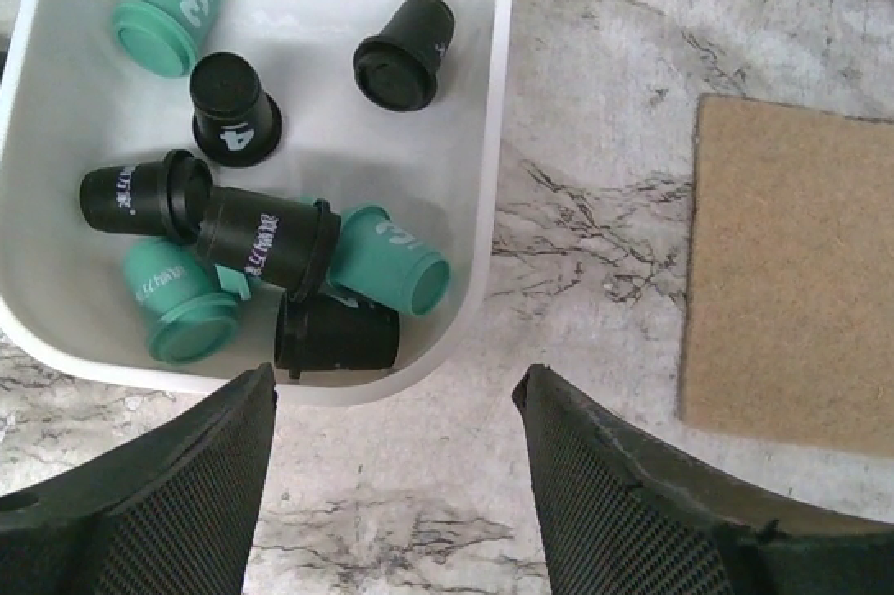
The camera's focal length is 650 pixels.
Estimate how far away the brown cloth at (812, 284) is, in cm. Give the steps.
Physical size ≈ 14.7 cm
Edge pixels: (802, 442), (823, 113)
Apparent size = √((823 − 802)² + (442 − 113)²) = 330 px
Distance = focal length × physical size ÷ apparent size = 650 × 14.7 ÷ 330 = 29.0 cm
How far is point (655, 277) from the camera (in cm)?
27.7
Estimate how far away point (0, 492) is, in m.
0.246
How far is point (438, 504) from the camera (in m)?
0.255
